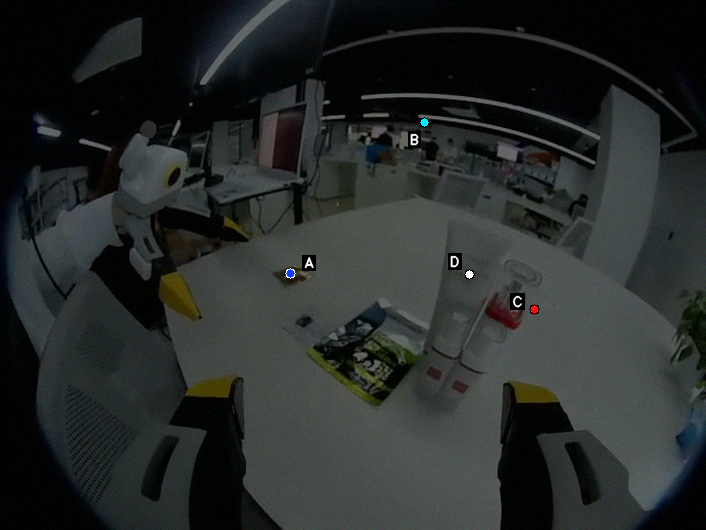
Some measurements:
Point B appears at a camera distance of 4.46 metres.
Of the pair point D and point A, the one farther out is point A.
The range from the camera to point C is 0.40 metres.
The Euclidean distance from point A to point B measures 5.57 metres.
